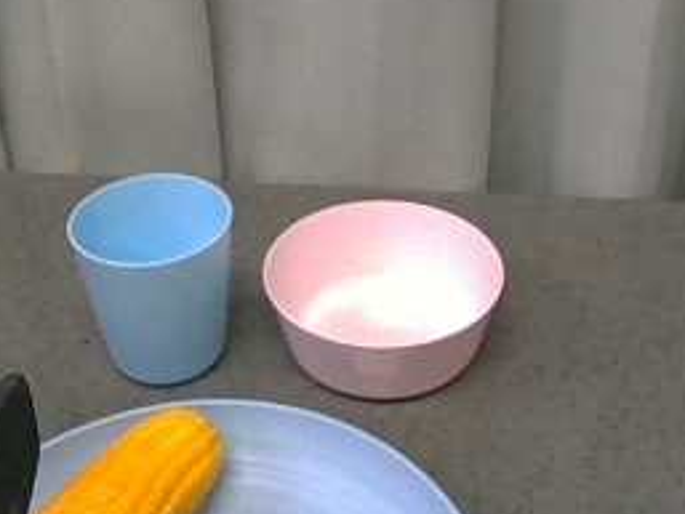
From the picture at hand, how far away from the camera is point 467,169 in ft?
2.22

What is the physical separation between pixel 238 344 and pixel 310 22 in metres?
0.20

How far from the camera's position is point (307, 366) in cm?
52.8

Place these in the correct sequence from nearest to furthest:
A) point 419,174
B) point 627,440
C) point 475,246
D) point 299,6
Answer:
point 627,440 < point 475,246 < point 299,6 < point 419,174

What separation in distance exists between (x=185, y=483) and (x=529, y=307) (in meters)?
0.23

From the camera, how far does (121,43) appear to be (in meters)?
0.63

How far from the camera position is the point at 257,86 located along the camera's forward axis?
25.92 inches

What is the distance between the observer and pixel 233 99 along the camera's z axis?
0.67 metres

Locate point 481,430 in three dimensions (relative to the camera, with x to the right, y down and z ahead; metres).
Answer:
(0.065, 0.080, 0.505)

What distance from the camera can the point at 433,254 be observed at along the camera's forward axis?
57.5cm

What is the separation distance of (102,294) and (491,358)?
0.20 m

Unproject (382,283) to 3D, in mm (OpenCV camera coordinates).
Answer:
(22, 14, 584)

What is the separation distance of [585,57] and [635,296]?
0.15 meters

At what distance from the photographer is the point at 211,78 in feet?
2.14

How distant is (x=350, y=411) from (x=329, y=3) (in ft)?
0.79

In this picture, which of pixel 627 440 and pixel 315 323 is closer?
pixel 627 440

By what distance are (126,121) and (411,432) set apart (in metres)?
0.29

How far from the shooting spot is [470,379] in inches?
21.03

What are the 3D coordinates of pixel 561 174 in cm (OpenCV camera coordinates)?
(14.1, -5.4, 68.2)

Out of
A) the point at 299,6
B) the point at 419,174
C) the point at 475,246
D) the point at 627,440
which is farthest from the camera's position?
the point at 419,174

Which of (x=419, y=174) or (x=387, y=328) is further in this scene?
(x=419, y=174)

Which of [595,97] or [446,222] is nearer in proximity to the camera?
[446,222]

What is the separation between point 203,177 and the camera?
2.277ft
